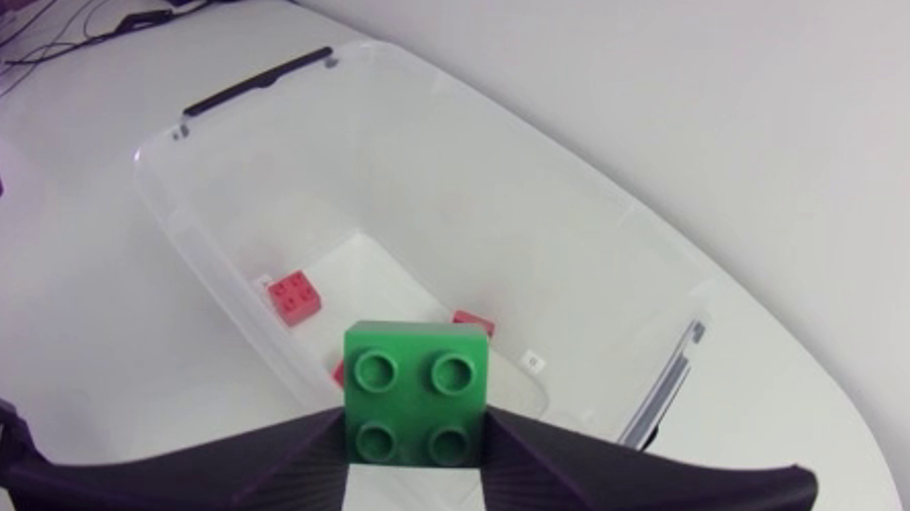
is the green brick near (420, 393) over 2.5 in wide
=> nope
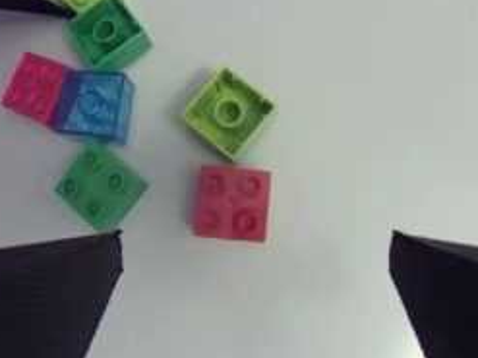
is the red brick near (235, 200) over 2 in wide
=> nope
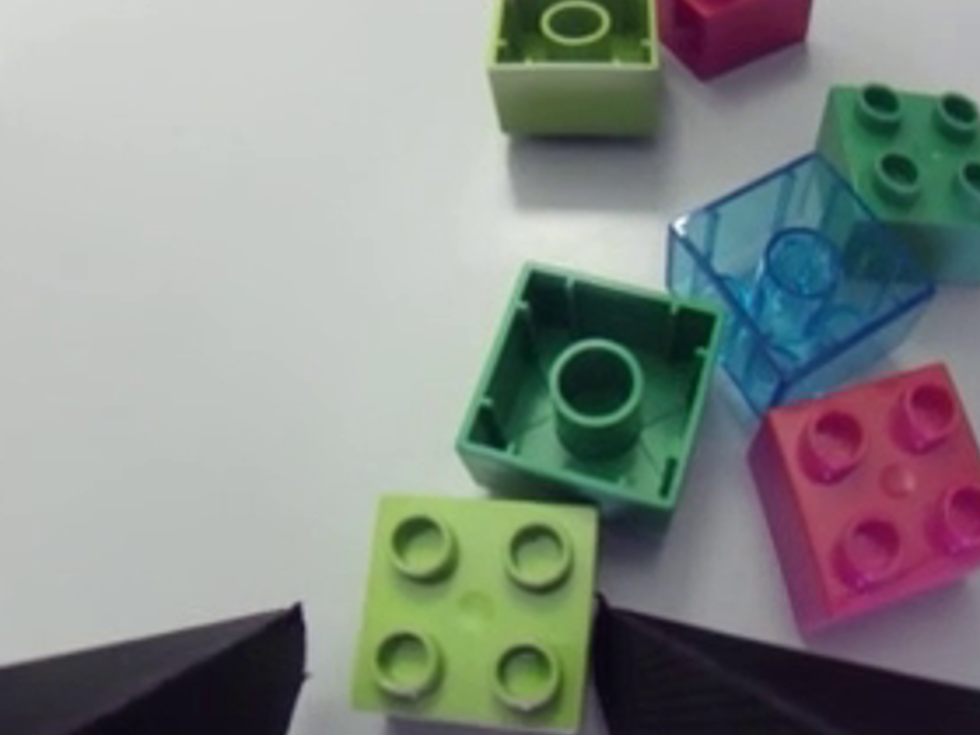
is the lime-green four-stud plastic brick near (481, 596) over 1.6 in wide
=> nope
